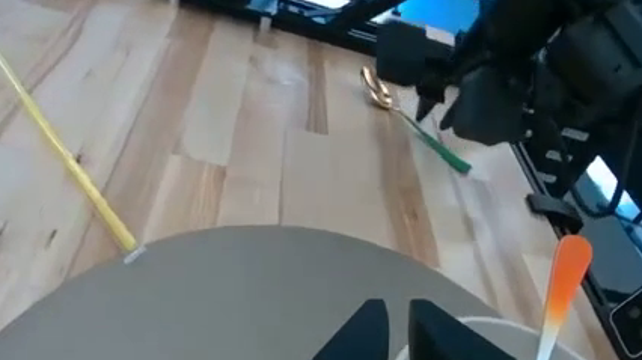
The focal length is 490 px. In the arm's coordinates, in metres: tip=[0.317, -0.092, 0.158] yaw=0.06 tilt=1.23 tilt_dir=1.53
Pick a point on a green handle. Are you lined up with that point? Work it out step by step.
Green handle: at (436, 143)
Going straight down, the gripper lands: below the picture
Error right in the picture: about 0.118 m
Error up in the picture: about 0.389 m
Picture right, in the arm's axes = (cos(yaw), sin(yaw)) = (cos(0.06), sin(0.06)) = (0.998, 0.060)
Picture up, in the arm's axes = (-sin(yaw), cos(yaw)) = (-0.060, 0.998)
Move = error right * picture right + error up * picture up = 0.118 * (0.998, 0.060) + 0.389 * (-0.060, 0.998) = (0.094, 0.395) m
New position = tip + move = (0.317, -0.092) + (0.094, 0.395) = (0.411, 0.303) m
Distance to move = sqrt(0.094^2 + 0.395^2) = 0.406 m
Lined up (within 0.02 m)? 0.406 >= 0.02, so no
